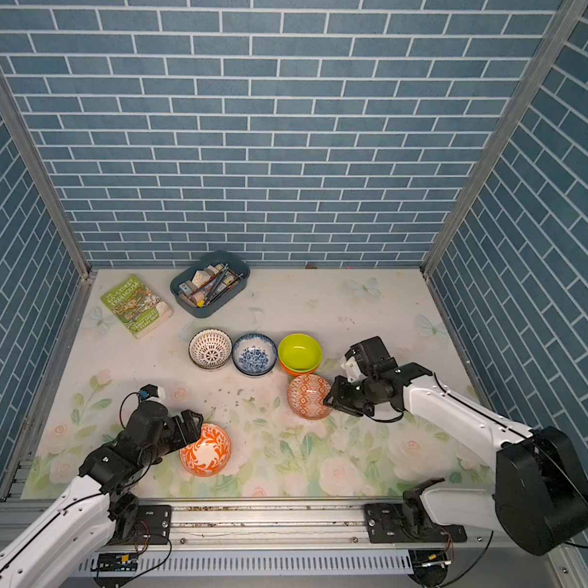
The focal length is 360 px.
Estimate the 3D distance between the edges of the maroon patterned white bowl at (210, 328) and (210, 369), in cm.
11.1
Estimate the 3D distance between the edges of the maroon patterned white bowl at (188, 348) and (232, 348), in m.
0.12
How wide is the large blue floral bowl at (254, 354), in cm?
12.4
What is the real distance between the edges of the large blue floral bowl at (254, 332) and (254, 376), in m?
0.12
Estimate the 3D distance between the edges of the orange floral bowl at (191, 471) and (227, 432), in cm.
11.3
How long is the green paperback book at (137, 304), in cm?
21.4
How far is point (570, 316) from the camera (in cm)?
73.0
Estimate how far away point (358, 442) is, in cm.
86.4
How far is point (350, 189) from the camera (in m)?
1.04
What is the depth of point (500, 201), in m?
0.94
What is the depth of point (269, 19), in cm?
73.2
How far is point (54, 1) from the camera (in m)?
0.72
